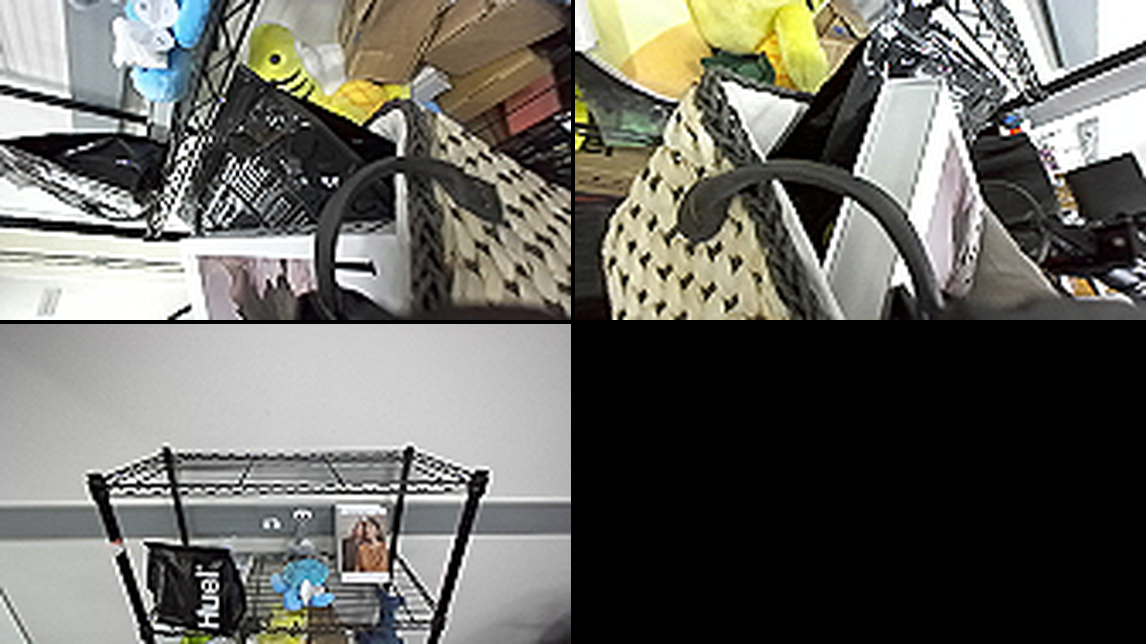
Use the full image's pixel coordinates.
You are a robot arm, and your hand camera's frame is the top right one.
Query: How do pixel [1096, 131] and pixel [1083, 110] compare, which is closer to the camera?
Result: pixel [1083, 110]
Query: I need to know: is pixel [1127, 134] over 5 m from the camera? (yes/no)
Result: no
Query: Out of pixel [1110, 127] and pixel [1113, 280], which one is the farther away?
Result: pixel [1110, 127]
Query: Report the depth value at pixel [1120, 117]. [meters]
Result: roughly 1.82 m
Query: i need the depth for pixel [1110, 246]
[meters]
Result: roughly 0.35 m
